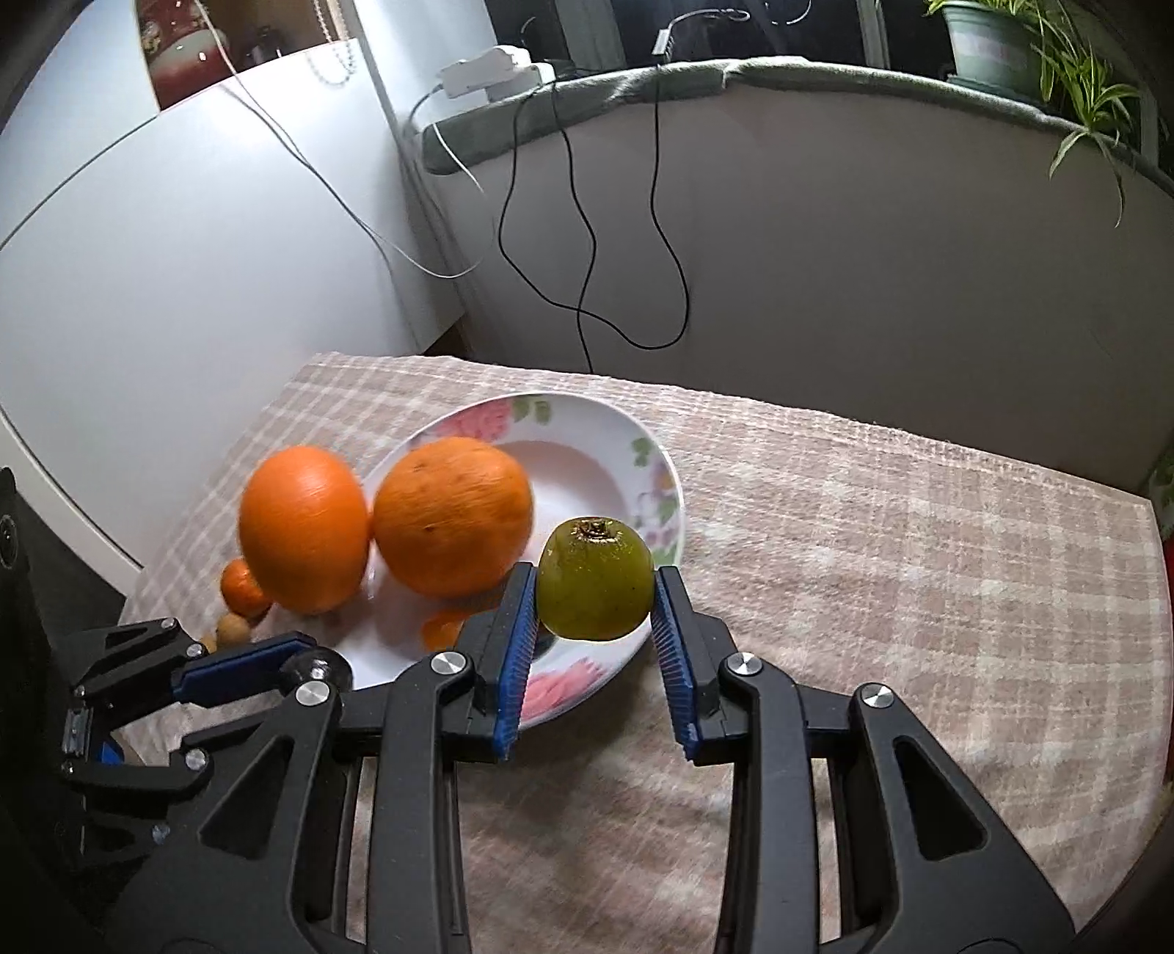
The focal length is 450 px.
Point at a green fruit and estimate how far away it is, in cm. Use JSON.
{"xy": [595, 578], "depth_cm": 10.7}
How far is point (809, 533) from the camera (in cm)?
18.8
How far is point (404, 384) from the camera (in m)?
0.355
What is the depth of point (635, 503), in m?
0.194
